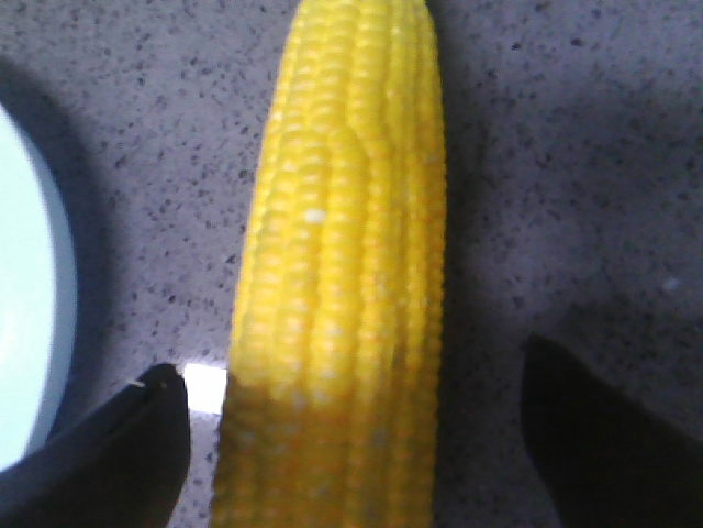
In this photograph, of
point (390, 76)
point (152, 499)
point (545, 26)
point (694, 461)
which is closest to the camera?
point (694, 461)

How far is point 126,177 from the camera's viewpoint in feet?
0.576

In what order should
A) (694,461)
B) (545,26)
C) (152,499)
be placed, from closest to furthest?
1. (694,461)
2. (152,499)
3. (545,26)

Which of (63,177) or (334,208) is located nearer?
(334,208)

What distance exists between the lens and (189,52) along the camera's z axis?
17.6 centimetres

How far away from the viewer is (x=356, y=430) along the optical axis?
10.4 centimetres

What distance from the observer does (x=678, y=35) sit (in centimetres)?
14.5

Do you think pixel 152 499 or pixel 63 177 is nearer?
pixel 152 499

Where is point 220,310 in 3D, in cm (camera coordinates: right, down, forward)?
(-3.9, 1.8, 16.4)

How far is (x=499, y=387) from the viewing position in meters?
0.144

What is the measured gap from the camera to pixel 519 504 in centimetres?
14.0

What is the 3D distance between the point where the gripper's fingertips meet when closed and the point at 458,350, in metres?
0.041

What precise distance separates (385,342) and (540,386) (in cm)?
3.2

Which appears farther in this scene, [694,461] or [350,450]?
[350,450]

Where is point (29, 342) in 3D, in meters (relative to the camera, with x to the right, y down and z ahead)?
(-0.095, 0.027, 0.163)

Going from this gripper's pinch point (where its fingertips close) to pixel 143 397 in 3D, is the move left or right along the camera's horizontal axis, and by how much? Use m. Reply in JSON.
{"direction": "left", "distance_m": 0.039}

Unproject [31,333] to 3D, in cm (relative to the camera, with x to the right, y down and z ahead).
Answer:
(-9.4, 2.5, 16.3)

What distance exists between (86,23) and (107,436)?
0.155 m

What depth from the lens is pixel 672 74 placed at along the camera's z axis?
0.472 feet

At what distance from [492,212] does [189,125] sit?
98 mm

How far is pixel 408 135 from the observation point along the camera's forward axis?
0.388 feet

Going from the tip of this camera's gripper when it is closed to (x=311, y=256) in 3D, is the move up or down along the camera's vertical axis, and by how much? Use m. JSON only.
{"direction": "up", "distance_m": 0.031}

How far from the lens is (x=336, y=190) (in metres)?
0.112

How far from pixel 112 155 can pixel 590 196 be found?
0.146m

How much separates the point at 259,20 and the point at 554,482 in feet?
0.494

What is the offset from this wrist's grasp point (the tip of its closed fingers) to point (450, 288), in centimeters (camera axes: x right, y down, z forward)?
(2.5, -2.2, 3.3)

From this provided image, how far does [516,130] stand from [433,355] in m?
0.071
